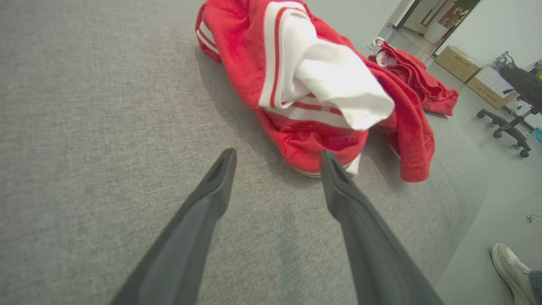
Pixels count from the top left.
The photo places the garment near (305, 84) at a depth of 12 centimetres.
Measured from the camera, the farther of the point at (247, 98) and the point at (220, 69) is the point at (220, 69).
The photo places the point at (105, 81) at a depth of 14 centimetres.
